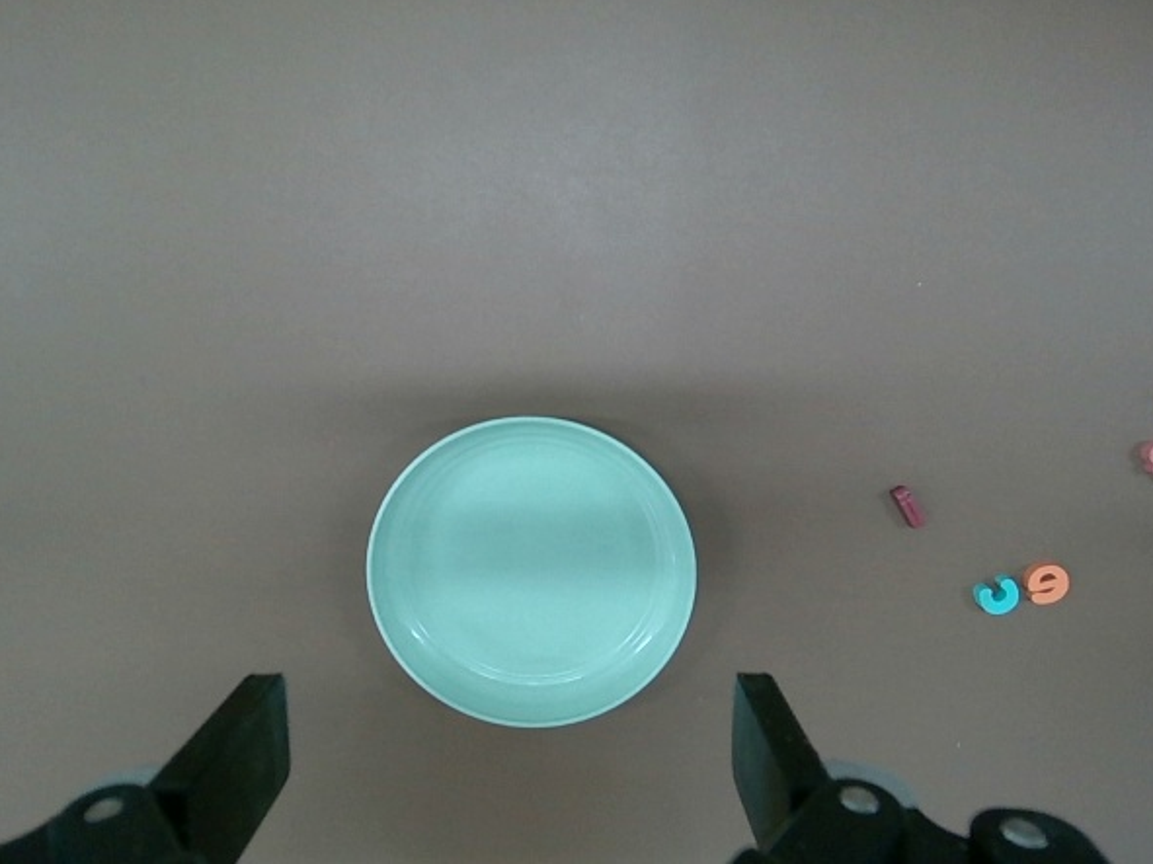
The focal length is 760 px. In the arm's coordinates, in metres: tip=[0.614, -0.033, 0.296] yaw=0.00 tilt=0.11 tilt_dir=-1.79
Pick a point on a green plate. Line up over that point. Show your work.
Green plate: at (531, 572)
Going straight down, the gripper lands at: (553, 418)
Offset right in the image: about -0.017 m
Offset up in the image: about -0.103 m
Image right, in the arm's axes = (cos(yaw), sin(yaw)) = (cos(0.00), sin(0.00)) = (1.000, 0.000)
Image up, in the arm's axes = (-sin(yaw), cos(yaw)) = (0.000, 1.000)
Move = offset right * image right + offset up * image up = -0.017 * (1.000, 0.000) + (-0.103) * (0.000, 1.000) = (-0.017, -0.103) m
Target = tip + move = (0.614, -0.033) + (-0.017, -0.103) = (0.597, -0.136) m
Length of the move = sqrt((-0.017)^2 + (-0.103)^2) = 0.104 m
Lined up to begin with (within 0.02 m)? 0.104 >= 0.02, so no
